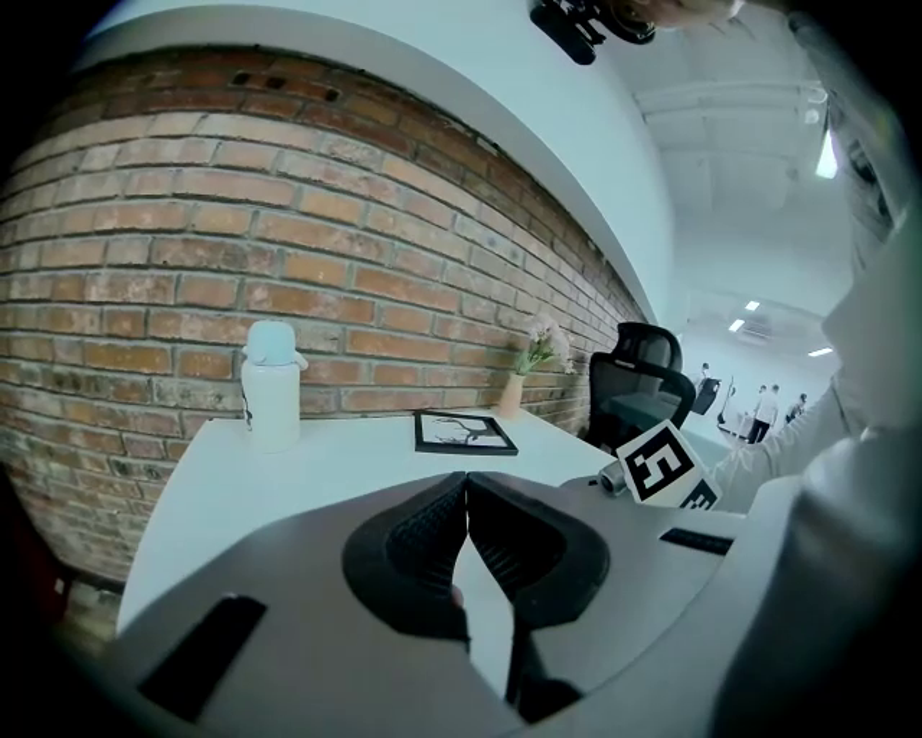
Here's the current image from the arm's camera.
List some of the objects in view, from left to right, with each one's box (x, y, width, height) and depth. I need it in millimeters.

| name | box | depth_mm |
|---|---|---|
| white bottle | [242, 320, 65, 133] | 227 |
| black picture frame | [413, 411, 106, 44] | 353 |
| flower vase | [497, 373, 29, 46] | 584 |
| black office chair | [585, 353, 111, 98] | 735 |
| black office chair | [611, 321, 72, 51] | 677 |

